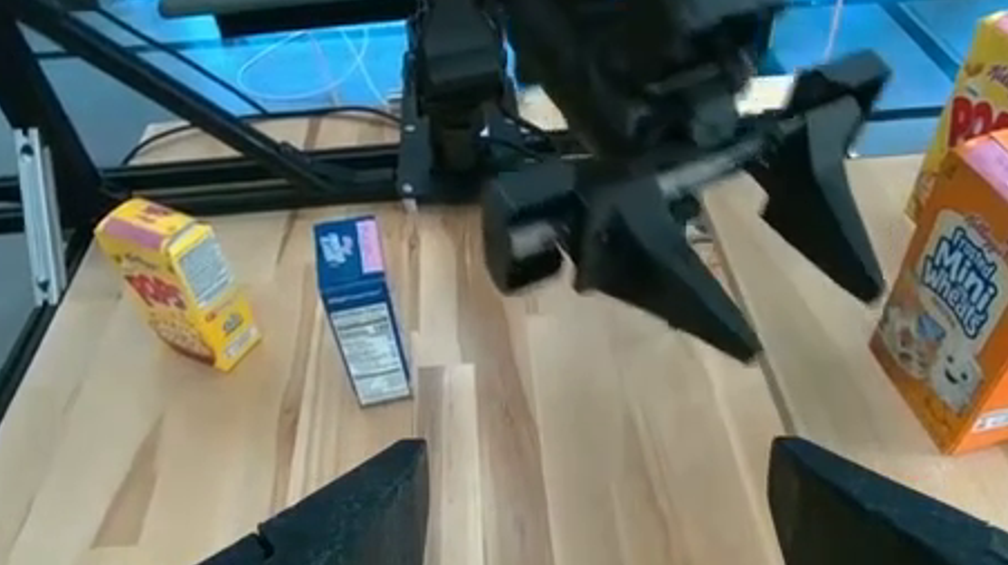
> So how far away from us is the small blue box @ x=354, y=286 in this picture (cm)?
~46.1 cm
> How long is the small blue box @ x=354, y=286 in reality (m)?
~0.134 m
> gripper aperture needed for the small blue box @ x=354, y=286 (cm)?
~4.2 cm
